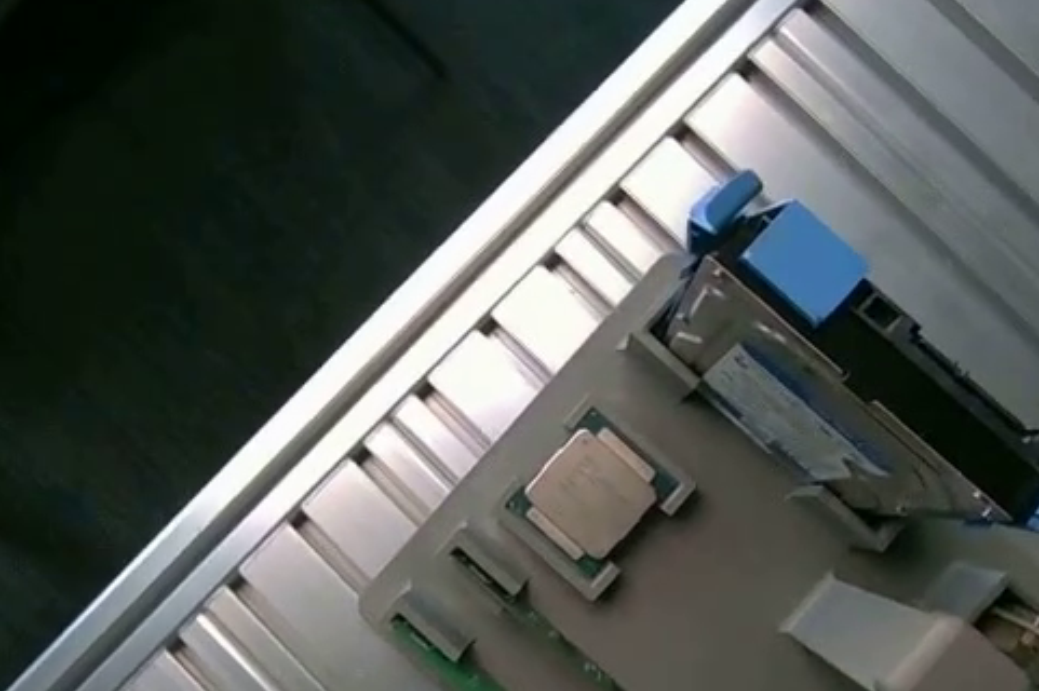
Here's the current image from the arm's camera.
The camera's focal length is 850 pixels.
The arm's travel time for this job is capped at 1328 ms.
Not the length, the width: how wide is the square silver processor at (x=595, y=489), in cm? 4.5
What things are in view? Processor, grey tray, green circuit boards, black and blue part, ridged metal surface
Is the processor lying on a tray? Yes, it is.
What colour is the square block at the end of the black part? Blue
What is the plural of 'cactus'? Cacti or cactuses
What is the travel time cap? The travel time is capped at 1328 ms.
